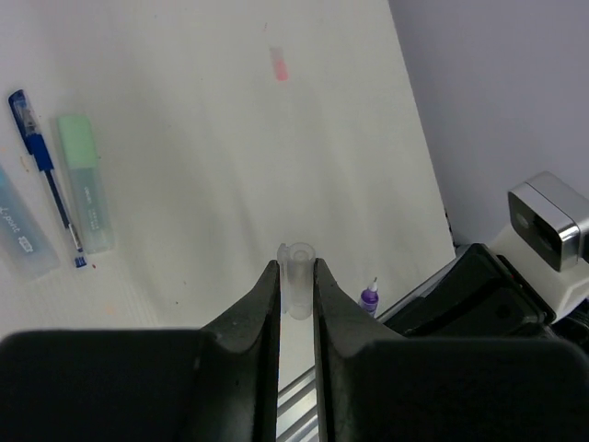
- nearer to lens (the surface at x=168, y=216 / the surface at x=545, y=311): The surface at x=545, y=311
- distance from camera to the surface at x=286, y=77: 0.46 m
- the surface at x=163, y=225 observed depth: 0.35 m
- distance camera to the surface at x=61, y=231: 0.30 m
